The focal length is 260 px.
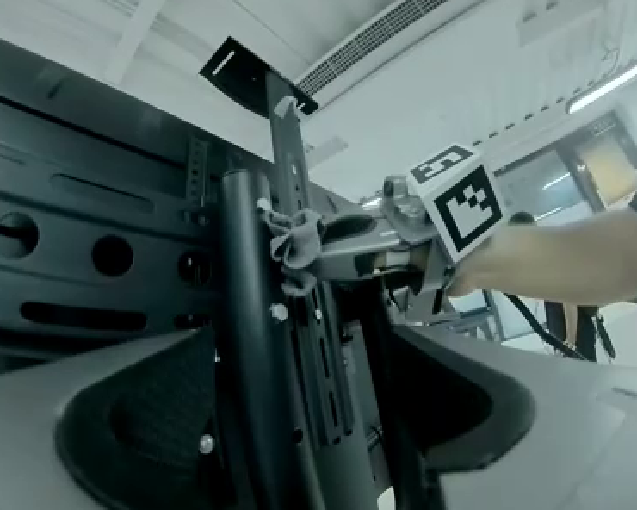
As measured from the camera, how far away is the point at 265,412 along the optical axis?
6.92 inches

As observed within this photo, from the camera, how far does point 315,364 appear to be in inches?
11.10

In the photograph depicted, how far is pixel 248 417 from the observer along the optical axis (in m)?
0.18

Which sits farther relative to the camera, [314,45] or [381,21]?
[314,45]

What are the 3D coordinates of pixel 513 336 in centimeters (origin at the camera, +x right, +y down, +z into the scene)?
(253.6, 115.8, 301.4)

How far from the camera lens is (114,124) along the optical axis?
0.817 feet

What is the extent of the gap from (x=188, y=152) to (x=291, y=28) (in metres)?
1.45

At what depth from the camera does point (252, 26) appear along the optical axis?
1.09m

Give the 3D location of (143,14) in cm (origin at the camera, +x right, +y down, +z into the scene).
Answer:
(-86.7, -114.1, 77.8)

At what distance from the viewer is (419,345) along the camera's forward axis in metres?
0.08

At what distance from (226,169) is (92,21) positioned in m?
1.53

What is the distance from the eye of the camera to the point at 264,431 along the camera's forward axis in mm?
172

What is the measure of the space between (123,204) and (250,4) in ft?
4.98

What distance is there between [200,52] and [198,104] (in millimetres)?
421

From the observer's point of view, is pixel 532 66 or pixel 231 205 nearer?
pixel 231 205

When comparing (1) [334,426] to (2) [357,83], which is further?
(2) [357,83]

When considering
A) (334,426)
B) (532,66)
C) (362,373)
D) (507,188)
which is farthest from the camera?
(507,188)

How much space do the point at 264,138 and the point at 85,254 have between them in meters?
2.20

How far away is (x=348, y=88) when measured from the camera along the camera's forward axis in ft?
4.59

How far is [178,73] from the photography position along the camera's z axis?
1.26 metres

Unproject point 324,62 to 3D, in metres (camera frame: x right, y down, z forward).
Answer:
(0.045, -1.082, 1.227)

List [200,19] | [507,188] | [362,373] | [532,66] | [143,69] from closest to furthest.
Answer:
[362,373]
[200,19]
[143,69]
[532,66]
[507,188]

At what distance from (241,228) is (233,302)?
6.0 centimetres
